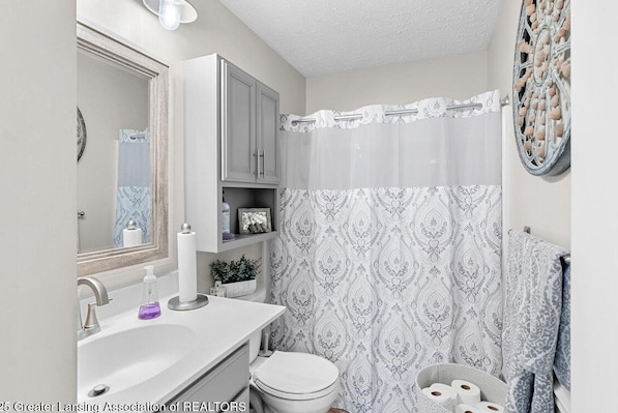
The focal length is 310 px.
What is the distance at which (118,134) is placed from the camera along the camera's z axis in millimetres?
1319

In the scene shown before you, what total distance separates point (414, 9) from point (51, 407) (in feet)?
7.49

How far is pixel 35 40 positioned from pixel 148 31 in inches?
53.4

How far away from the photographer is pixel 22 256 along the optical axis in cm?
30

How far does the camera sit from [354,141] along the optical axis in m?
2.12

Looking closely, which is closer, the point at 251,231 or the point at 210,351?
the point at 210,351

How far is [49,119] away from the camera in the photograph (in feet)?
1.07

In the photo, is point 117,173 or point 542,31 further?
point 117,173

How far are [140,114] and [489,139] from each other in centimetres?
186

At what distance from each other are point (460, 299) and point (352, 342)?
0.73 m

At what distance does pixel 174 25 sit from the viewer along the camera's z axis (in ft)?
4.53

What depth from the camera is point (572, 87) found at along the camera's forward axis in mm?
434

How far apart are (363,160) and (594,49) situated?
1.71 m

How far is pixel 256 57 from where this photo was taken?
2184mm

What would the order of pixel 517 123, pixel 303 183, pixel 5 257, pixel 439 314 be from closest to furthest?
pixel 5 257, pixel 517 123, pixel 439 314, pixel 303 183

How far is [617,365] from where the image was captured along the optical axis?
0.32 metres

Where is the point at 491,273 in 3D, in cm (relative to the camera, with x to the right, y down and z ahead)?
(105, 39, 180)

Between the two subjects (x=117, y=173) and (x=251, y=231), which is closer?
(x=117, y=173)

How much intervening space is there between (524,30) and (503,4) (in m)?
0.84

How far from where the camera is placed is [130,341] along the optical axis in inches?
45.6

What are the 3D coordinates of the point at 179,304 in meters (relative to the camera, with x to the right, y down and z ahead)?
(-0.57, 0.43, 1.39)

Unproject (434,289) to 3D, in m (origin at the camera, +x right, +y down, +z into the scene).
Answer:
(0.76, 0.50, 1.90)

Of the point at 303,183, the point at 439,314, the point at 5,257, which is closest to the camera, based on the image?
the point at 5,257
